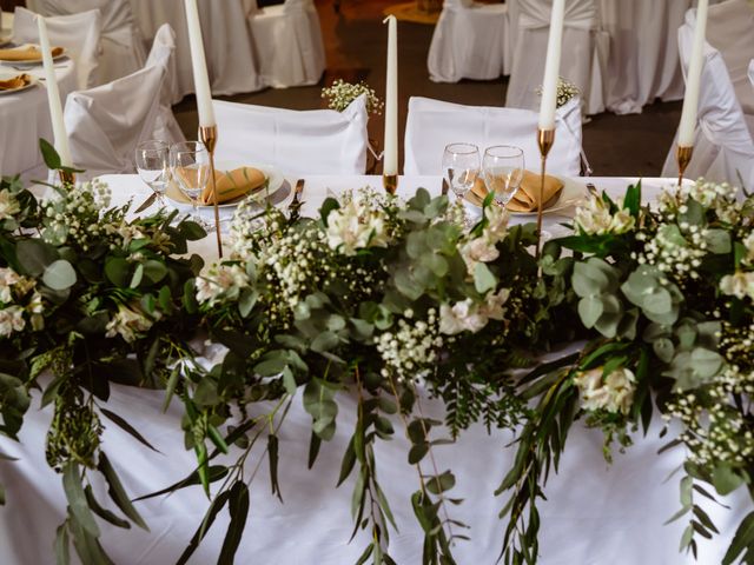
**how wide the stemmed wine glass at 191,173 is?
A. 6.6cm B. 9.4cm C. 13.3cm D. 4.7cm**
A

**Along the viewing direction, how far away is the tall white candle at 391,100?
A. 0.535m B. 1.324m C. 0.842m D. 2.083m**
D

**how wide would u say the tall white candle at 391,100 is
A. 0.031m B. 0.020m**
B

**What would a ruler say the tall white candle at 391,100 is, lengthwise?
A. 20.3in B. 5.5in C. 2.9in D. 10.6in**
D

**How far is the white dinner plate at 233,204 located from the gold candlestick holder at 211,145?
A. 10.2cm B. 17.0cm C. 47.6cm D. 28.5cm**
C

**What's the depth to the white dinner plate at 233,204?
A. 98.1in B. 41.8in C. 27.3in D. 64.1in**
A

